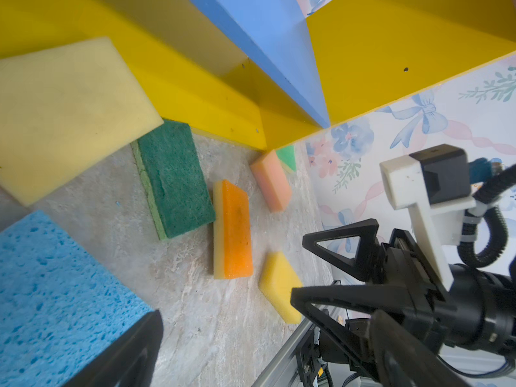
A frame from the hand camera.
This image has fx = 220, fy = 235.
Say the move that gets the fingers lined up with the green sponge at pixel (164, 149). I need it in cm. Round it. Digits only. Positive means right and down. [-10, -3]
From the jaws, how far left or right is the yellow sponge at pixel (280, 278) in cm? Round it. Digits only. Positive means right. +3
find the forward offset of the yellow sponge at pixel (280, 278) from the fingertips along the gripper's pointing direction
I need it in cm. Round it. Digits only. 20
How far must the arm move sideways so the gripper is aligned with the orange sponge at pixel (233, 262) in cm? Round it. Digits only. Count right as positive. -4
